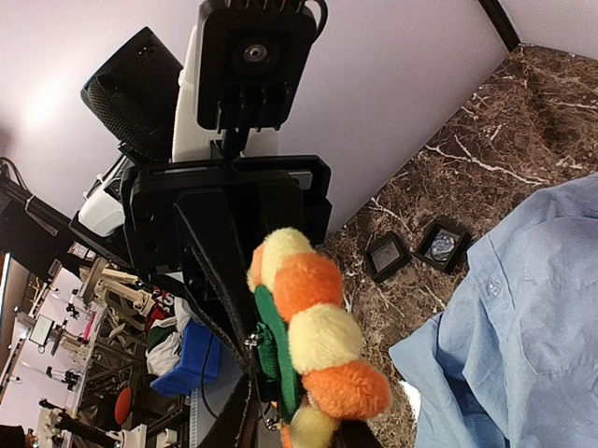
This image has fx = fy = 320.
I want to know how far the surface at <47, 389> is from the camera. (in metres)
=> 2.417 m
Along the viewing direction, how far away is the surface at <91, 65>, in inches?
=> 18.6 in
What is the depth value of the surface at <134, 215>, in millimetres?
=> 122 mm
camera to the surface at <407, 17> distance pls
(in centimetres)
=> 50.1 cm
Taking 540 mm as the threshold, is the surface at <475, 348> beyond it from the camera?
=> no
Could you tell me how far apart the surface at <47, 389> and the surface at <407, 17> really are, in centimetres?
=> 404.8 cm
